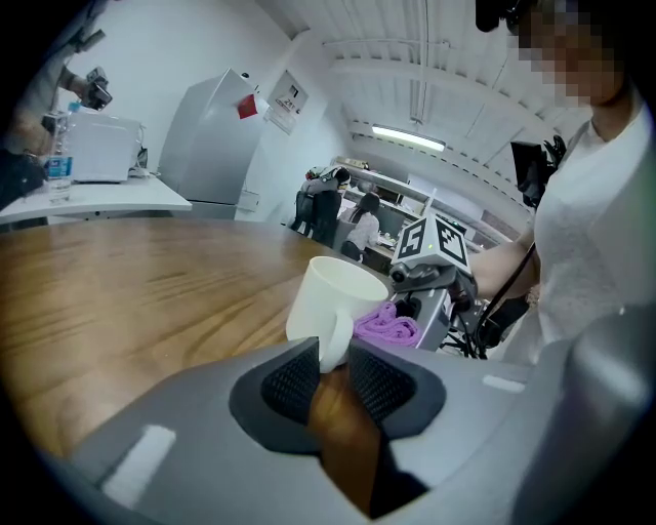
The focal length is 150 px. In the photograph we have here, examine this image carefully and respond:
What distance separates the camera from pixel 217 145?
77.0 cm

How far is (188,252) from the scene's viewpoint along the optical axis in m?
0.23

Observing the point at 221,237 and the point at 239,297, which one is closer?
the point at 239,297

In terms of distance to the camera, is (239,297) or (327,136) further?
(327,136)

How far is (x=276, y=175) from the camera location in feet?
6.25

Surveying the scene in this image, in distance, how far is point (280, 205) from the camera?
227.7 centimetres

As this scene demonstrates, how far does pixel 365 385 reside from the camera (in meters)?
0.09

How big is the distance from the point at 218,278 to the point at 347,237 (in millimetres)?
1460

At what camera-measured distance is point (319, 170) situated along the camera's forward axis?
124.0 cm

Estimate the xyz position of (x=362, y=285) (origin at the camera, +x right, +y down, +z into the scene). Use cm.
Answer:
(3.5, 2.7, 17.0)

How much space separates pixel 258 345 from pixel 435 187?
4.41 meters

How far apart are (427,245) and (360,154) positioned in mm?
4453

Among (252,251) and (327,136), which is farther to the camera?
(327,136)

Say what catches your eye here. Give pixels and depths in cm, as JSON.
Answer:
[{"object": "tall gray cabinet", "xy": [210, 139], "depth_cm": 70.2}]

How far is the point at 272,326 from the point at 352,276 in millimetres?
123

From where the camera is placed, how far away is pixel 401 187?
9.004 ft

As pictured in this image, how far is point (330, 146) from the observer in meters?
2.64

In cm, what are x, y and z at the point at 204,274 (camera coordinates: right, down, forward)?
(-20.6, 2.1, 21.0)
